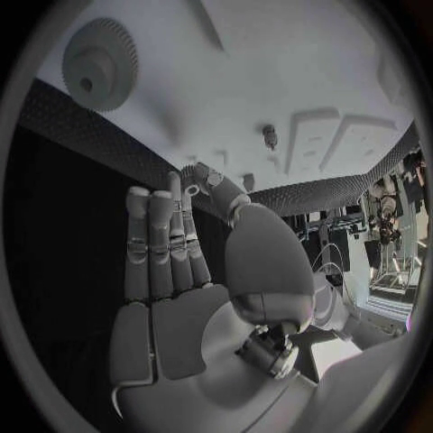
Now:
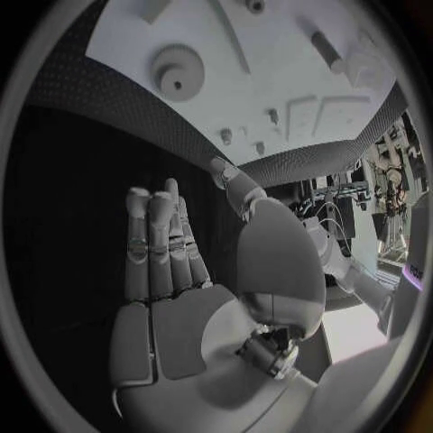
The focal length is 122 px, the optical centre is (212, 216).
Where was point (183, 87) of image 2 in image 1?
[94, 86]
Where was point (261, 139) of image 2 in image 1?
[250, 170]
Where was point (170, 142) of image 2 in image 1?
[129, 167]
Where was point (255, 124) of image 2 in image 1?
[242, 149]
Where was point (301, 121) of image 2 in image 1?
[310, 148]
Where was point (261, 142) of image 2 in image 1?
[250, 173]
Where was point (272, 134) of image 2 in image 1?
[267, 165]
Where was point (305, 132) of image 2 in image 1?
[311, 164]
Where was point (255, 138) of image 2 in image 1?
[242, 168]
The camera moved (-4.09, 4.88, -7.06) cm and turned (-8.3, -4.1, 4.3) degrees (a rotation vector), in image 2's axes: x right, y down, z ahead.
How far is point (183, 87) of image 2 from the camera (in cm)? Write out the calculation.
In image 1: (94, 86)
Lens distortion: too large to triangulate
Depth by eye: about 10.1 cm
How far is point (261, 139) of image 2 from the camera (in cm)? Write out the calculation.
In image 1: (250, 170)
Lens distortion: too large to triangulate
Depth by eye: about 24.5 cm
